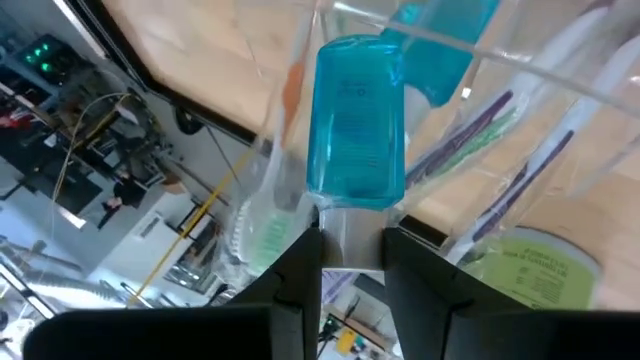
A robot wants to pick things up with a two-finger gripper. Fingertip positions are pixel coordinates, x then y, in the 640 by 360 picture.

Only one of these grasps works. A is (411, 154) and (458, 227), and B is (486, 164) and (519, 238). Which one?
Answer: B

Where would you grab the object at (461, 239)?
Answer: [[469, 166], [536, 238]]

